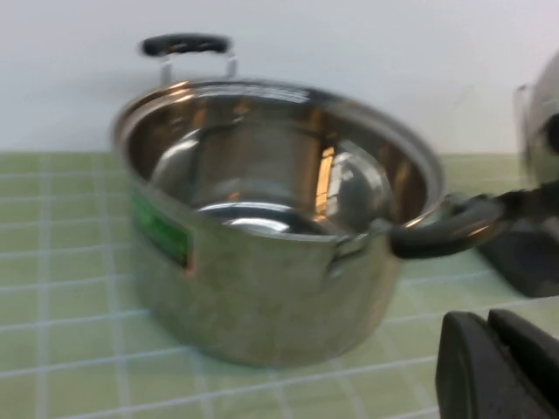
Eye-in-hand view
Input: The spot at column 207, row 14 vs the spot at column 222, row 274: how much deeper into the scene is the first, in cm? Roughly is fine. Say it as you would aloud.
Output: twenty-two centimetres
